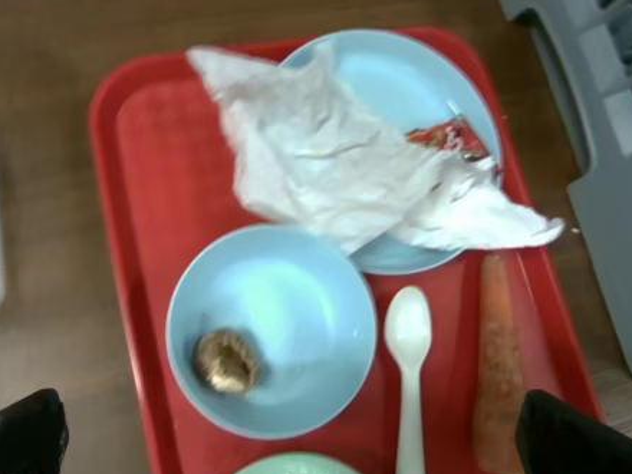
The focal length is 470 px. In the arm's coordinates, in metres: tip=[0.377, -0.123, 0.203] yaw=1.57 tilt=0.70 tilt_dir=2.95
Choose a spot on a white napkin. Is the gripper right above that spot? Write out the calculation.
White napkin: pixel (333, 174)
Where the gripper would land: (242, 376)
Gap right in the picture: about 0.053 m
Gap up in the picture: about 0.125 m
Picture right, in the arm's axes = (cos(yaw), sin(yaw)) = (cos(1.57), sin(1.57)) = (0.001, 1.000)
Picture up, in the arm's axes = (-sin(yaw), cos(yaw)) = (-1.000, 0.001)
Move = gap right * picture right + gap up * picture up = 0.053 * (0.001, 1.000) + 0.125 * (-1.000, 0.001) = (-0.125, 0.053) m
New position = tip + move = (0.377, -0.123) + (-0.125, 0.053) = (0.252, -0.070) m
Distance to move = sqrt((-0.125)^2 + 0.053^2) = 0.136 m
Lined up (within 0.02 m)? 0.136 >= 0.02, so no
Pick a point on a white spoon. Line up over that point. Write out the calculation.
White spoon: pixel (407, 323)
Where the gripper would land: (242, 376)
Gap right in the picture: about 0.111 m
Gap up in the picture: about 0.034 m
Picture right, in the arm's axes = (cos(yaw), sin(yaw)) = (cos(1.57), sin(1.57)) = (0.001, 1.000)
Picture up, in the arm's axes = (-sin(yaw), cos(yaw)) = (-1.000, 0.001)
Move = gap right * picture right + gap up * picture up = 0.111 * (0.001, 1.000) + 0.034 * (-1.000, 0.001) = (-0.034, 0.111) m
New position = tip + move = (0.377, -0.123) + (-0.034, 0.111) = (0.343, -0.012) m
Distance to move = sqrt((-0.034)^2 + 0.111^2) = 0.116 m
Already lined up (within 0.02 m)? 0.116 >= 0.02, so no
